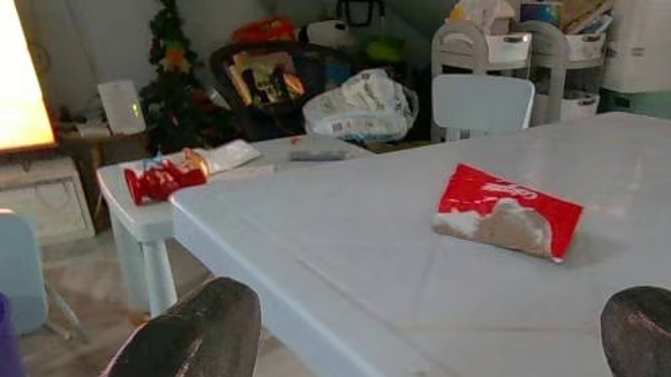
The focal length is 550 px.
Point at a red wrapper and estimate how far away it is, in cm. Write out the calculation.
Location: (484, 208)
Edges: (443, 195), (570, 240)
Apparent span = √((570 - 443)² + (240 - 195)²) = 135 px
Physical span ≈ 10.5 cm
Depth = focal length · physical span / apparent span = 550 · 10.5 / 135 = 42.8 cm
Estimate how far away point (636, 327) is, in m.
0.090
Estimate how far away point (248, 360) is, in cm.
9.6
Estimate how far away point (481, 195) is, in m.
0.419
